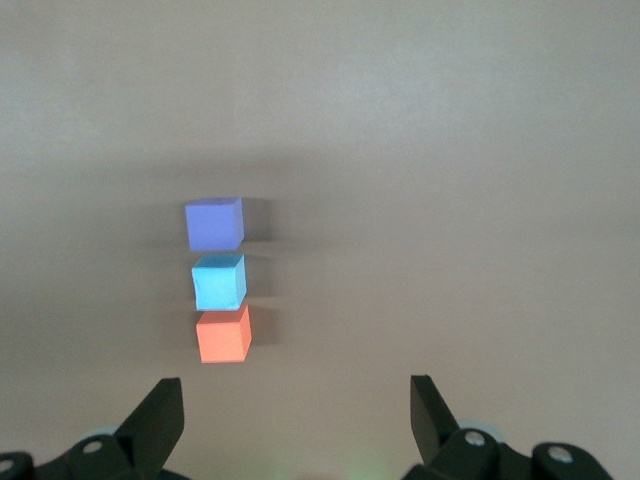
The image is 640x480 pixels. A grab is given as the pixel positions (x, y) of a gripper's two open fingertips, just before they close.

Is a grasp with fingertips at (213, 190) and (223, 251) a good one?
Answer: Yes

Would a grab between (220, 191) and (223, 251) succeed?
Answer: Yes

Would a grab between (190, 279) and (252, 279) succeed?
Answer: Yes

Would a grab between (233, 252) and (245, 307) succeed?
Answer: Yes

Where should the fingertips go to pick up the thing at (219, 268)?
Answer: [[192, 287], [250, 272]]

